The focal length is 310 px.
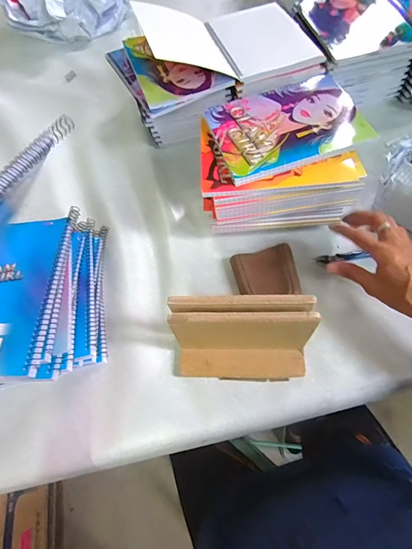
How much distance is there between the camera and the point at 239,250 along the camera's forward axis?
1.593ft

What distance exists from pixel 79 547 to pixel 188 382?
1060 mm

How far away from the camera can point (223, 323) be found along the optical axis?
32.1 cm

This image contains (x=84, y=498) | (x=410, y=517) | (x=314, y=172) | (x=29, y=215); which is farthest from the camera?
(x=84, y=498)

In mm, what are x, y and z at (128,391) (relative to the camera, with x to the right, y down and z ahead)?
(-100, 152, 398)

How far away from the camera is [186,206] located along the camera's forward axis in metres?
0.531

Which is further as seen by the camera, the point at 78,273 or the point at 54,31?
the point at 54,31

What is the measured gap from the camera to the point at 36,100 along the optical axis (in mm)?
698

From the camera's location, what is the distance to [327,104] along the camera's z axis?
1.417 feet

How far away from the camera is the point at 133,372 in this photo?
407 millimetres

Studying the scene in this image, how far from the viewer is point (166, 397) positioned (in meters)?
0.390

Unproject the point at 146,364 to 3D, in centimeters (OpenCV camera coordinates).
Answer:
(-7.9, 12.1, 40.9)

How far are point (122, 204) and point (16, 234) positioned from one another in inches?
7.28

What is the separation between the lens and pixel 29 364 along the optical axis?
321mm

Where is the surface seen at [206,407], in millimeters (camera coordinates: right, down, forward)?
(1, 165, 381)

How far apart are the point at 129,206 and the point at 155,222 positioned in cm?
5.9

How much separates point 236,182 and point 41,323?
0.287 metres

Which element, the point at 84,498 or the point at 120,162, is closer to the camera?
the point at 120,162

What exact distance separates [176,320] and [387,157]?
1.279ft

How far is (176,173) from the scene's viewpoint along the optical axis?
570mm

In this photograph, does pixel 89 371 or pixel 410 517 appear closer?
pixel 410 517

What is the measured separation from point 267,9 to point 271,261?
511 millimetres

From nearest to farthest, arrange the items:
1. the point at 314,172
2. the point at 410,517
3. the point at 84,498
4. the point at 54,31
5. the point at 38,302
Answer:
the point at 410,517 < the point at 38,302 < the point at 314,172 < the point at 54,31 < the point at 84,498
